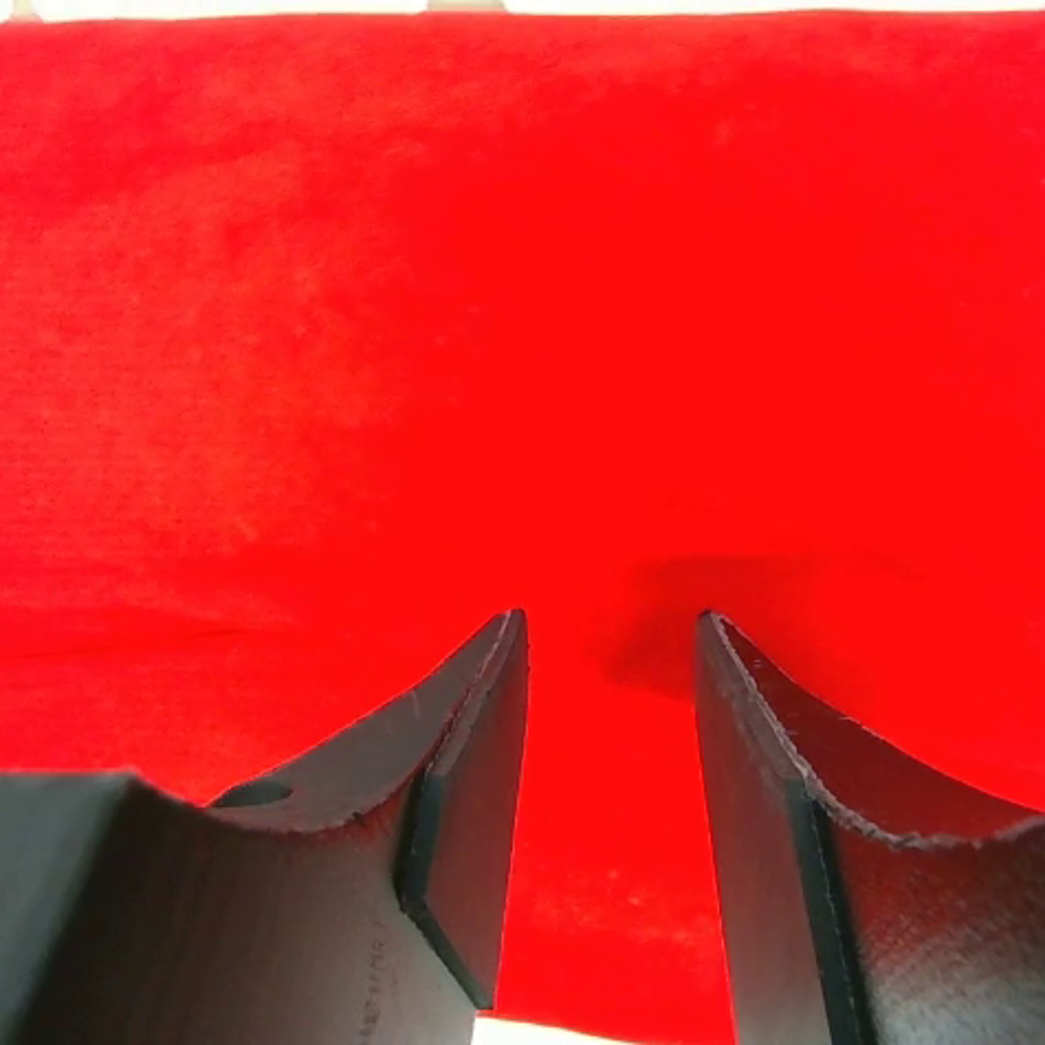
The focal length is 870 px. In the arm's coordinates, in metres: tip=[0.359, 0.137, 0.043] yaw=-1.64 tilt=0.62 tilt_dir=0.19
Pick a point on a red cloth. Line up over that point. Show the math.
Red cloth: pixel (326, 339)
Where the gripper would land: (635, 578)
Error right in the picture: about -0.062 m
Error up in the picture: about 0.048 m
Picture right, in the arm's axes = (cos(yaw), sin(yaw)) = (cos(-1.64), sin(-1.64)) = (-0.069, -0.998)
Picture up, in the arm's axes = (-sin(yaw), cos(yaw)) = (0.998, -0.069)
Move = error right * picture right + error up * picture up = -0.062 * (-0.069, -0.998) + 0.048 * (0.998, -0.069) = (0.052, 0.059) m
Target = tip + move = (0.359, 0.137) + (0.052, 0.059) = (0.411, 0.196) m
Distance to move = sqrt(0.052^2 + 0.059^2) = 0.079 m
Lined up to begin with (within 0.02 m)? 0.079 >= 0.02, so no
